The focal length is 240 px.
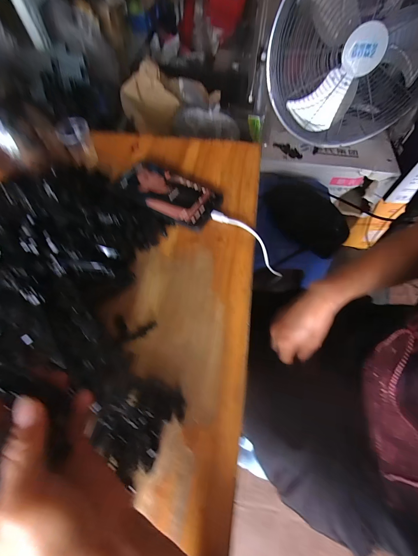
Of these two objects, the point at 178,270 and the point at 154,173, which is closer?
the point at 178,270

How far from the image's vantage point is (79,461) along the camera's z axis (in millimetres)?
170

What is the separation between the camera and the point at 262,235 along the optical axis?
64.7cm

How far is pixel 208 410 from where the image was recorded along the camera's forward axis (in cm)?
23.6

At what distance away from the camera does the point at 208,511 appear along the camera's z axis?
0.202 m

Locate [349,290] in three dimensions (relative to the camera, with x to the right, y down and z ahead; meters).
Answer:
(0.185, 0.016, 0.313)

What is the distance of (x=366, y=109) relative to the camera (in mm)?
850

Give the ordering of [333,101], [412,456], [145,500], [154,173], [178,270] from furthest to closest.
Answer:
[333,101] > [154,173] > [178,270] > [145,500] > [412,456]

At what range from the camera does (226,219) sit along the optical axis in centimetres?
34.0

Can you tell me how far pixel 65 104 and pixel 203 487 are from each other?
39.24 inches

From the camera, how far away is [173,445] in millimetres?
224

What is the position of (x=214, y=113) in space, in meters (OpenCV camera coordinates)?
(0.018, -0.507, 0.731)

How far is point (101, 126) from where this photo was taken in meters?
0.843

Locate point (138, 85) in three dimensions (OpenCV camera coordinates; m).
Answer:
(-0.262, -0.713, 0.879)

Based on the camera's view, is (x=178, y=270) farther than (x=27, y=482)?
Yes

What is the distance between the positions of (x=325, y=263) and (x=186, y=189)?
1.417 ft

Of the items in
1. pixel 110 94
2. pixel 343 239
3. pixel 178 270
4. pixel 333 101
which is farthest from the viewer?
pixel 110 94

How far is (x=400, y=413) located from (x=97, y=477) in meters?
0.236

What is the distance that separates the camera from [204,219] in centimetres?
34.4

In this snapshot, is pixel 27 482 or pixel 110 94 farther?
pixel 110 94

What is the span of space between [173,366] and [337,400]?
23.9 centimetres

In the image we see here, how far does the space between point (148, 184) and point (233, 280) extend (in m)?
0.206

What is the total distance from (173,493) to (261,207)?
1.969ft
